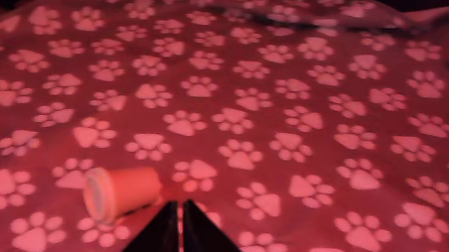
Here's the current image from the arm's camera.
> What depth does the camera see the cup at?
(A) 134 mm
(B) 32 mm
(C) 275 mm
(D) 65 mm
(C)
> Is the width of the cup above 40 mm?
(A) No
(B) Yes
(A)
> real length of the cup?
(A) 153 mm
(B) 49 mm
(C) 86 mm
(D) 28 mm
(B)
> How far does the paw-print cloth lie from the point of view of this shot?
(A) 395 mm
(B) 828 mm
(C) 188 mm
(A)
